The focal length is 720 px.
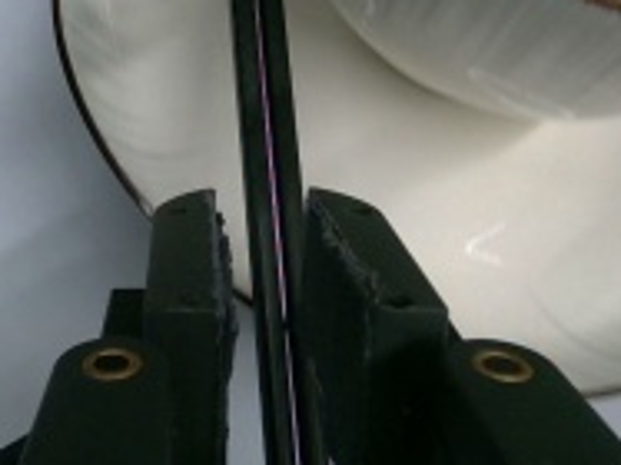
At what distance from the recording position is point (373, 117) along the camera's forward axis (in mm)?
183

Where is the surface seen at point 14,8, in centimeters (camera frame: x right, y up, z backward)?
(-7.6, 5.8, -17.5)

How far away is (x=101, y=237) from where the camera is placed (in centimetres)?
15.9

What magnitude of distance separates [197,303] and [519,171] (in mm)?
132

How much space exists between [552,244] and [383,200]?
0.135 ft

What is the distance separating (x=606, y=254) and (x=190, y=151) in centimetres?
10.0

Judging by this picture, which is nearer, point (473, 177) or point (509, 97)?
point (509, 97)

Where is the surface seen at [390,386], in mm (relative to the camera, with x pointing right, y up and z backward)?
(8, -16, -79)

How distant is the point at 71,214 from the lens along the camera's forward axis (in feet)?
0.521

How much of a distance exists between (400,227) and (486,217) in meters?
0.023

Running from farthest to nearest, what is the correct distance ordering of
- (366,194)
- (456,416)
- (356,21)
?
1. (366,194)
2. (356,21)
3. (456,416)

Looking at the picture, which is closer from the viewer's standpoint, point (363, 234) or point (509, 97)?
point (363, 234)

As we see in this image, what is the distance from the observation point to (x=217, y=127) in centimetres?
16.9

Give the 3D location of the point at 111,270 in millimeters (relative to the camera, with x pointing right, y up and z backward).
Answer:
(-44, -9, -157)

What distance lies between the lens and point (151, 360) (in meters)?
0.070

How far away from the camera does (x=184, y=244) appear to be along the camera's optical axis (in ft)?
0.294

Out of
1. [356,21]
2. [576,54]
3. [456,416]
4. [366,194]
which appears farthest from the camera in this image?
[366,194]

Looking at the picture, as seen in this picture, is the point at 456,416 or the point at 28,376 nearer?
the point at 456,416

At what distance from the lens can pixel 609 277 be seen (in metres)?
0.177

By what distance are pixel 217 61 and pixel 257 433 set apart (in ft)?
0.292

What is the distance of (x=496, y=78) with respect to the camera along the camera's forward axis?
14.1 cm

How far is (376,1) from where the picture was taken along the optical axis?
139 millimetres

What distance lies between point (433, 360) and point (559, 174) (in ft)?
0.412
